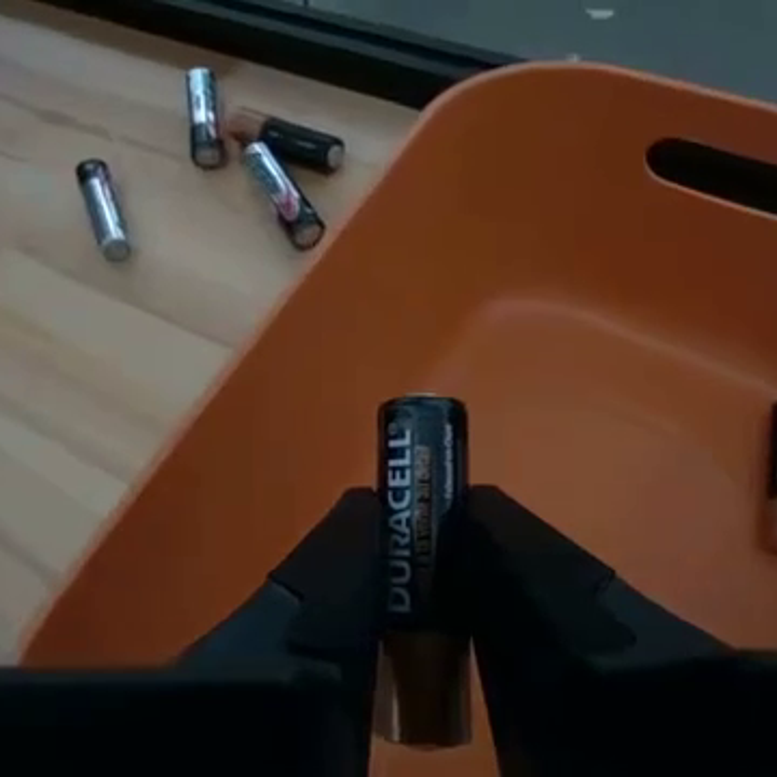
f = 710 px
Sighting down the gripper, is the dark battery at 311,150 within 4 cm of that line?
no
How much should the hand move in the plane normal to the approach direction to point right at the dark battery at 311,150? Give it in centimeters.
left 2.0 cm, up 4.7 cm
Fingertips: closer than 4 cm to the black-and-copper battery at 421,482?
yes
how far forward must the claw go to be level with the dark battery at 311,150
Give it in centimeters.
19.1 cm
